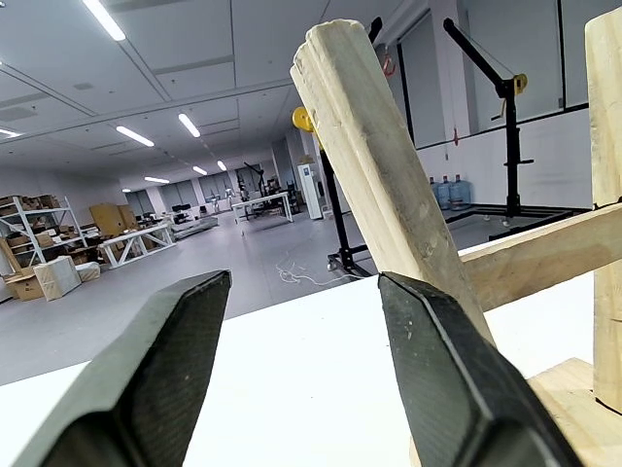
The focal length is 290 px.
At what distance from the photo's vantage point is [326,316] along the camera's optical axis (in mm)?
401

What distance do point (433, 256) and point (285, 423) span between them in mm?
205

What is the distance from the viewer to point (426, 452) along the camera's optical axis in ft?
0.220

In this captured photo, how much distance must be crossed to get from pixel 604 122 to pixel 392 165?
140mm

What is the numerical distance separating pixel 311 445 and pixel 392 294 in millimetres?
184

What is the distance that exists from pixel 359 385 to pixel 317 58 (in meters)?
0.250

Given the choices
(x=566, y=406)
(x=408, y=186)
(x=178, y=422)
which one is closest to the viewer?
(x=178, y=422)

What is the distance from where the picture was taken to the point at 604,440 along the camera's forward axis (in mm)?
152

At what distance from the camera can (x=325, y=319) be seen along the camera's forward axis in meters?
0.396

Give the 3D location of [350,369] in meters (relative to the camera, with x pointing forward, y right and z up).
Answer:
(0.290, 0.039, -0.112)

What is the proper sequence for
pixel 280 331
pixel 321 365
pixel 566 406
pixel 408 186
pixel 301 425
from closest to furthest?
pixel 408 186 < pixel 566 406 < pixel 301 425 < pixel 321 365 < pixel 280 331

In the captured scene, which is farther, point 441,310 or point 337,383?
point 337,383

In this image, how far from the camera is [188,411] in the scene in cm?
7.0

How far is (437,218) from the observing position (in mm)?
109

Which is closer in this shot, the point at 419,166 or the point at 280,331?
the point at 419,166

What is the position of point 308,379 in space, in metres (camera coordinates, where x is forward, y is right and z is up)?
(0.288, -0.002, -0.122)

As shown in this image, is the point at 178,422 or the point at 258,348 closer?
the point at 178,422

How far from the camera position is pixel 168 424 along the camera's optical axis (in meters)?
0.061

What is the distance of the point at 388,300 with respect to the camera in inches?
3.68

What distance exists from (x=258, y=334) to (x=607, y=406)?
1.105 feet

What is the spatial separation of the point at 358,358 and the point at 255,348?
0.442 feet

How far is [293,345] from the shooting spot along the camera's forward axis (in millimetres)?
352

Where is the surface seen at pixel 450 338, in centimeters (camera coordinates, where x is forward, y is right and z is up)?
(5.9, 2.8, -1.7)
